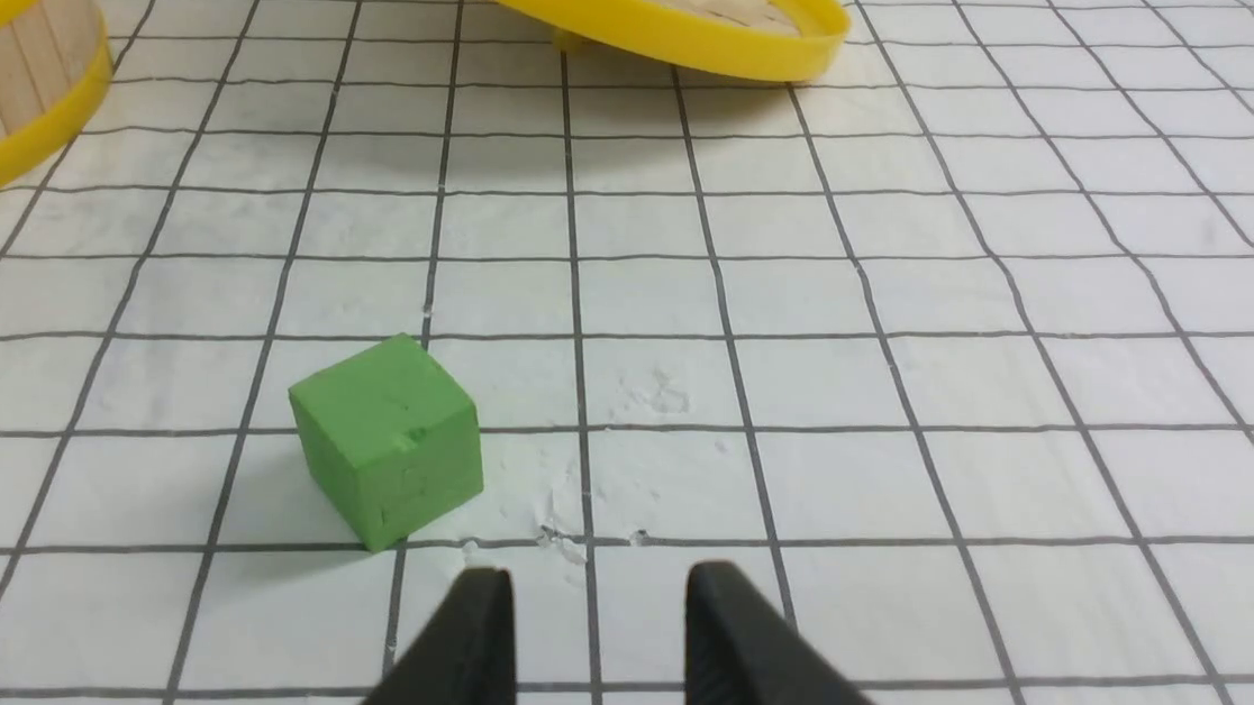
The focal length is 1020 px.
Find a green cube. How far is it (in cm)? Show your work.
Pixel: (389, 437)
Opposite edges: (345, 359), (439, 517)
Size in the image = √((439 − 345)² + (517 − 359)²) = 184 px
Real size ≈ 4.8 cm
Distance from the camera = focal length × real size / size in the image = 1020 × 4.8 / 184 = 26.6 cm
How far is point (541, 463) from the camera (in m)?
0.287
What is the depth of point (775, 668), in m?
0.090
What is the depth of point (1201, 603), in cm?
25.6
